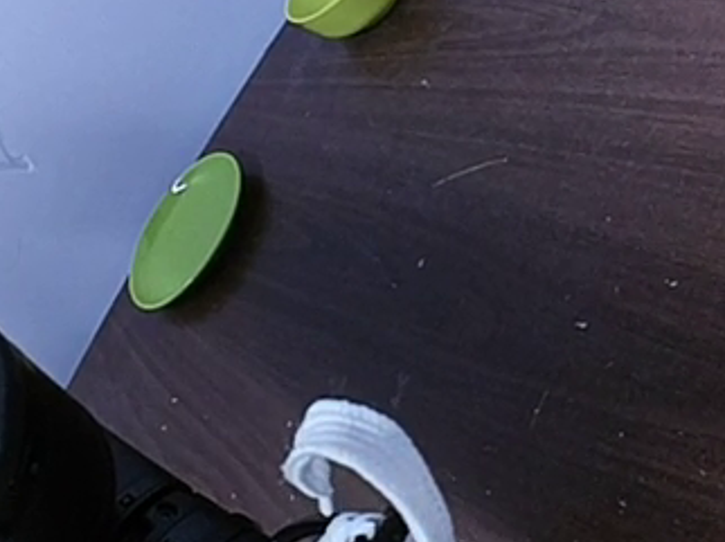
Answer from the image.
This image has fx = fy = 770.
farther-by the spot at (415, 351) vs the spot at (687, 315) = 106 millimetres
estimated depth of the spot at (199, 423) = 524 millimetres
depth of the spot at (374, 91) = 563 millimetres
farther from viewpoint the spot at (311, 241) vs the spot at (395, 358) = the spot at (311, 241)
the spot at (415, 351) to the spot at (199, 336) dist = 224 millimetres
